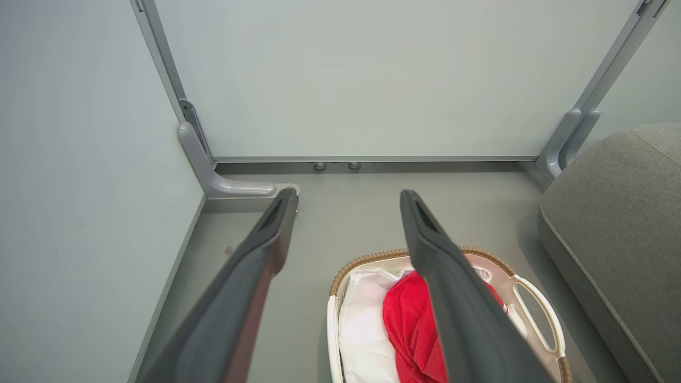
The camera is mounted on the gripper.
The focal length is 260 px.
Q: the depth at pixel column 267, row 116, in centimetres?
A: I'd say 60.1 centimetres.
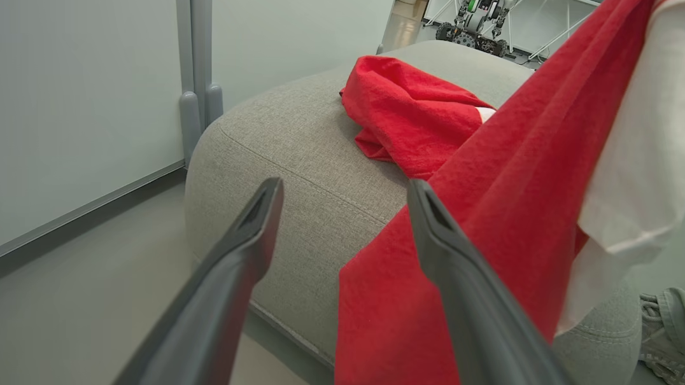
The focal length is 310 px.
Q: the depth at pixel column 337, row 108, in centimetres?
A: I'd say 41.0 centimetres.
